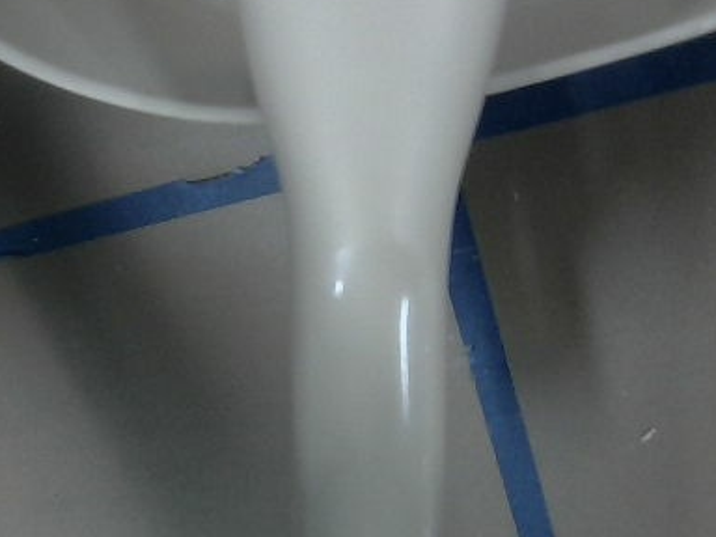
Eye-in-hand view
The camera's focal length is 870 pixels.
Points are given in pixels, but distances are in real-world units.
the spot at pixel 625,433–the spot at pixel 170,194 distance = 13.3 cm
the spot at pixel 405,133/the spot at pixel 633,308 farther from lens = The spot at pixel 633,308
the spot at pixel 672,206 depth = 20.2 cm
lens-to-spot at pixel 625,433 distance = 22.7 cm
